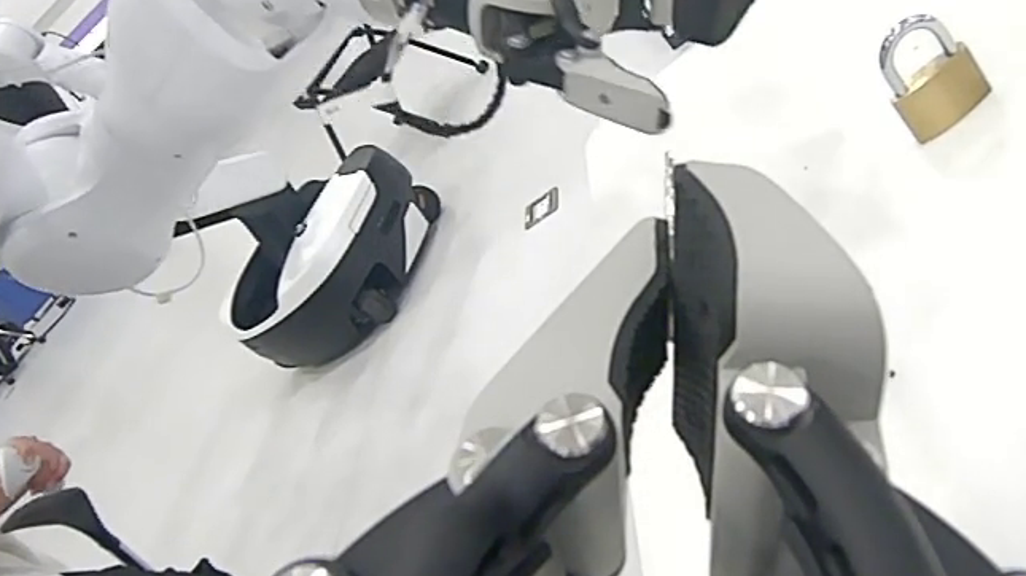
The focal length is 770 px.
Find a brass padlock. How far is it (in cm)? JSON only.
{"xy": [947, 88], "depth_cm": 37.0}
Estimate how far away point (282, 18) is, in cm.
39.9
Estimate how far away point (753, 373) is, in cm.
8.9
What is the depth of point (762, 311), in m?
0.095
